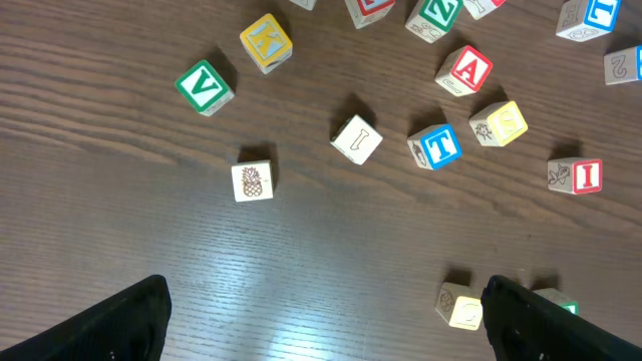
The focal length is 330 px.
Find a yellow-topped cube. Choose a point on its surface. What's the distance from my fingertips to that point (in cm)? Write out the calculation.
Where the fingertips would meet: at (320, 296), depth ≈ 9.5 cm
Yellow-topped cube: at (266, 41), depth ≈ 24.9 cm
Forward = object depth - fingertip depth = 24.9 - 9.5 = 15.4 cm
Right of the fingertips ≈ -4.3 cm
Down from the fingertips ≈ -14.1 cm
Total distance = √(forward² + right² + down²) = √(15.4² + (-4.3)² + (-14.1)²) = 21.3 cm
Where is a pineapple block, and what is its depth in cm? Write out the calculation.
Position in the image: (251, 173)
Opposite edges: (232, 183), (271, 179)
Apparent size = √((271 - 232)² + (183 - 179)²) = 39 px
Real size ≈ 3.1 cm
Distance from the camera = focal length × real size / apparent size = 330 × 3.1 / 39 = 26.2 cm
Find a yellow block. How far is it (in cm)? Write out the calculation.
Position in the image: (507, 121)
Opposite edges: (492, 131), (522, 115)
Apparent size = √((522 - 492)² + (131 - 115)²) = 34 px
Real size ≈ 3.0 cm
Distance from the camera = focal length × real size / apparent size = 330 × 3.0 / 34 = 29.1 cm
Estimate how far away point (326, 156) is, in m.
0.30
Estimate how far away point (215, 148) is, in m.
0.28
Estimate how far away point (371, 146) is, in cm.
26.9
